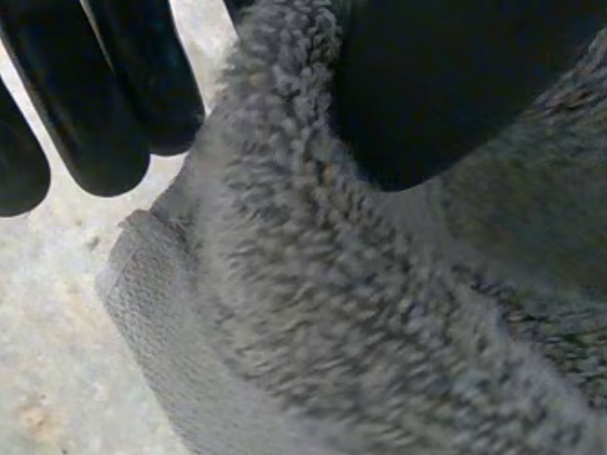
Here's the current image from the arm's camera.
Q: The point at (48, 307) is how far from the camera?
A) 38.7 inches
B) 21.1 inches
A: B)
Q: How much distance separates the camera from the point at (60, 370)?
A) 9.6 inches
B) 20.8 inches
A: B)
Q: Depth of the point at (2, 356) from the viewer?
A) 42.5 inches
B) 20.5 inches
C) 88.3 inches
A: B)
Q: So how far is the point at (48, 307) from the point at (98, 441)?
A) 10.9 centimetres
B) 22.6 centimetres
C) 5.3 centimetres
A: A)
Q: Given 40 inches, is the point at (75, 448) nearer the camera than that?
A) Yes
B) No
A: A)
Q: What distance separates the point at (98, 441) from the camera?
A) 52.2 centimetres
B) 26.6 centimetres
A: A)
